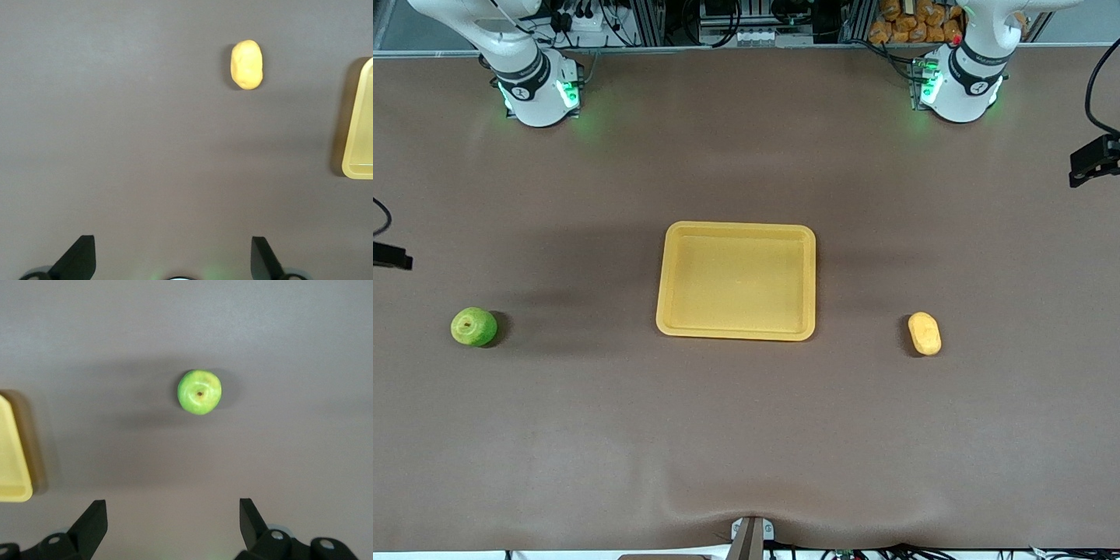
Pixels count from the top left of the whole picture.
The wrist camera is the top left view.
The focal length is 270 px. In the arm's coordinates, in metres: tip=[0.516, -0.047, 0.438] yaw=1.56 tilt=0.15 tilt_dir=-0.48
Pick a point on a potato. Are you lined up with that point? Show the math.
Potato: pixel (247, 65)
Going straight down, the gripper lands at: (199, 137)
Offset right in the image ≈ 0.094 m
Offset up in the image ≈ 0.145 m
Image right, in the arm's axes = (cos(yaw), sin(yaw)) = (cos(1.56), sin(1.56)) = (0.011, 1.000)
Image up, in the arm's axes = (-sin(yaw), cos(yaw)) = (-1.000, 0.011)
Move = offset right × image right + offset up × image up = 0.094 × (0.011, 1.000) + 0.145 × (-1.000, 0.011) = (-0.144, 0.096) m
Goal = tip + move = (0.516, -0.047) + (-0.144, 0.096) = (0.372, 0.049) m
Distance to move = √((-0.144)² + 0.096²) = 0.173 m
Lined up (within 0.02 m)? 0.173 ≥ 0.02, so no
